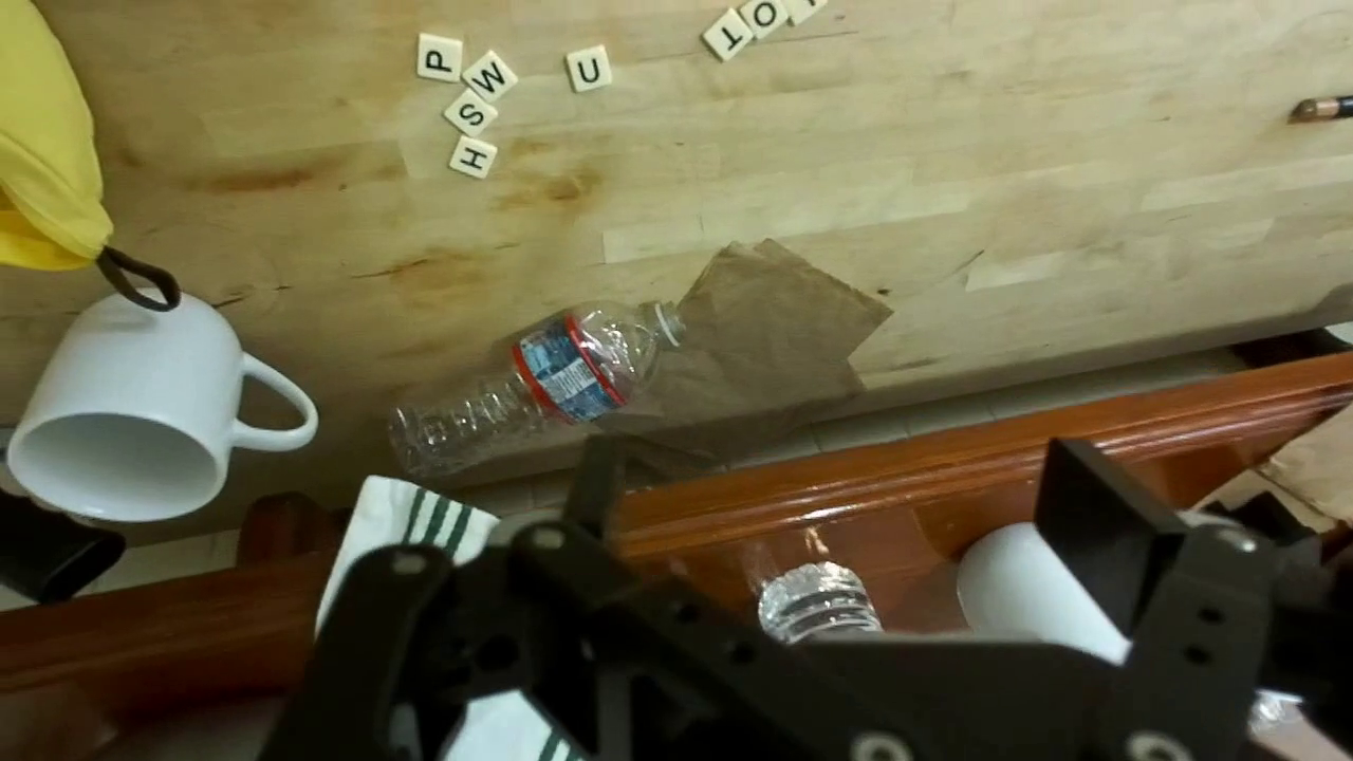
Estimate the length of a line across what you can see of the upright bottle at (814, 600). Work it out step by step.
Real size ≈ 6.4 cm
Endpoints: (758, 609), (866, 593)
Size in the image = sqrt((866 - 758)^2 + (609 - 593)^2) = 109 px
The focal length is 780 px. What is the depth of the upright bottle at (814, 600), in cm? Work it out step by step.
Distance from the camera = focal length * real size / size in the image = 780 * 6.4 / 109 = 45.8 cm
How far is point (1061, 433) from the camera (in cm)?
45.3
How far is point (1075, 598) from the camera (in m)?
0.428
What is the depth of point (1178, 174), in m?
0.517
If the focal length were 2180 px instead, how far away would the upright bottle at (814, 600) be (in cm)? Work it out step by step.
Distance from the camera = focal length * real size / size in the image = 2180 * 6.4 / 109 = 128.0 cm
